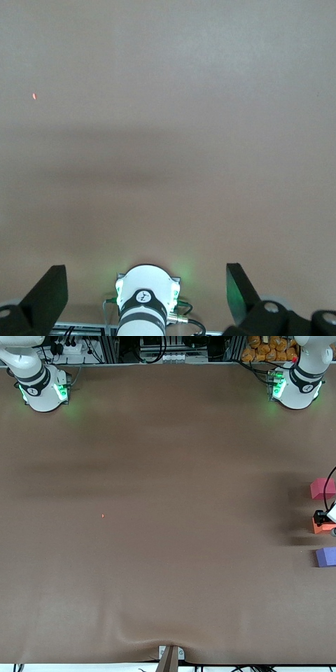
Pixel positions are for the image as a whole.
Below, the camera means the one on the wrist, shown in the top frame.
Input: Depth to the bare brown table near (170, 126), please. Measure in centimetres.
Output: The camera is 65.6 centimetres from the bare brown table near (170, 126).
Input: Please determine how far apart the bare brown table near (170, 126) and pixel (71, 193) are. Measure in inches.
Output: Roughly 12.6 inches in a straight line.
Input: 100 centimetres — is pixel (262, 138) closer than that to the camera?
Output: Yes.
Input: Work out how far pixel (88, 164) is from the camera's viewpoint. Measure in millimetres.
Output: Pixel (88, 164) sits about 695 millimetres away.
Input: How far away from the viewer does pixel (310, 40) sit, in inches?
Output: Around 23.0 inches.
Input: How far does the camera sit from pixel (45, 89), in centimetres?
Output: The camera is 64.1 centimetres from pixel (45, 89).
